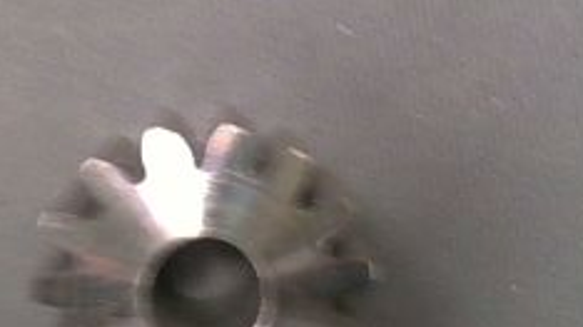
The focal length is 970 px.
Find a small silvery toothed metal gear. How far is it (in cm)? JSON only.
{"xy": [203, 278], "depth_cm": 12.9}
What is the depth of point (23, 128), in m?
0.140
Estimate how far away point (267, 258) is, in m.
0.124
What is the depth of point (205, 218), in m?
0.123
